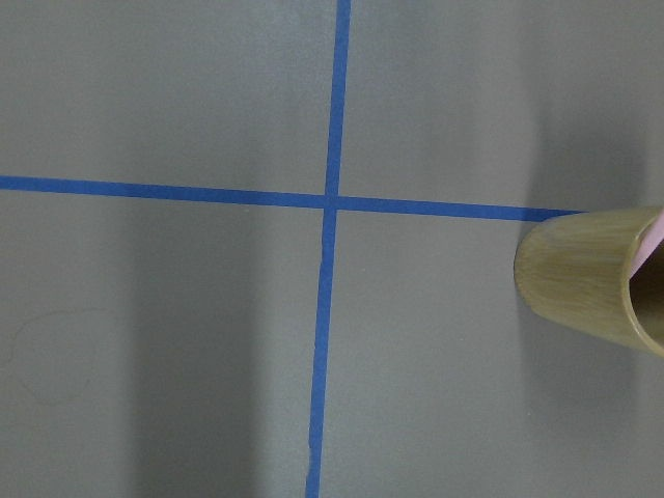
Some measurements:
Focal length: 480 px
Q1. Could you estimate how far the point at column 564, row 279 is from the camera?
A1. About 28.5 centimeters

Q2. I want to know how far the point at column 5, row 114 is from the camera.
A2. About 35.3 centimeters

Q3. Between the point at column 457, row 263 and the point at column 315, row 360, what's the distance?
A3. About 12.9 centimeters

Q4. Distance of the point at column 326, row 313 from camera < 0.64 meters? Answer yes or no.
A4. Yes

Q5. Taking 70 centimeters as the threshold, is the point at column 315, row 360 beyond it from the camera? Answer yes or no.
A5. No

